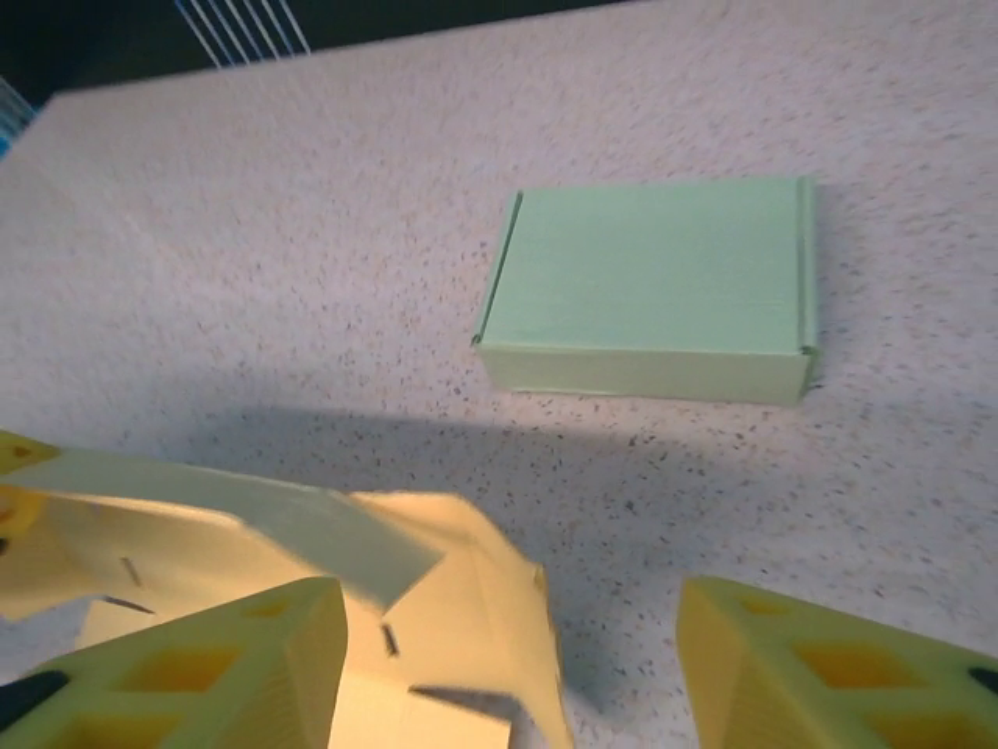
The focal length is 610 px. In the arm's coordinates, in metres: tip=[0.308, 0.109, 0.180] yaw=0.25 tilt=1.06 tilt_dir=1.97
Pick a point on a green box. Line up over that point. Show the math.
Green box: pixel (674, 289)
Where the gripper would land: (625, 712)
Gap right in the image ≈ 0.044 m
Gap up in the image ≈ 0.165 m
Image right, in the arm's axes = (cos(yaw), sin(yaw)) = (cos(0.25), sin(0.25)) = (0.969, 0.247)
Image up, in the arm's axes = (-sin(yaw), cos(yaw)) = (-0.247, 0.969)
Move = gap right · image right + gap up · image up = 0.044 · (0.969, 0.247) + 0.165 · (-0.247, 0.969) = (0.002, 0.171) m
New position = tip + move = (0.308, 0.109) + (0.002, 0.171) = (0.310, 0.280) m
Distance to move = √(0.002² + 0.171²) = 0.171 m
Lined up before moving (within 0.02 m)? 0.171 ≥ 0.02, so no
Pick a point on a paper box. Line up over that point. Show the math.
Paper box: pixel (172, 539)
Where the gripper would land: (625, 712)
Gap right in the image ≈ -0.179 m
Gap up in the image ≈ 0.064 m
Image right, in the arm's axes = (cos(yaw), sin(yaw)) = (cos(0.25), sin(0.25)) = (0.969, 0.247)
Image up, in the arm's axes = (-sin(yaw), cos(yaw)) = (-0.247, 0.969)
Move = gap right · image right + gap up · image up = -0.179 · (0.969, 0.247) + 0.064 · (-0.247, 0.969) = (-0.189, 0.018) m
New position = tip + move = (0.308, 0.109) + (-0.189, 0.018) = (0.119, 0.127) m
Distance to move = √((-0.189)² + 0.018²) = 0.190 m
Lined up before moving (within 0.02 m)? 0.190 ≥ 0.02, so no
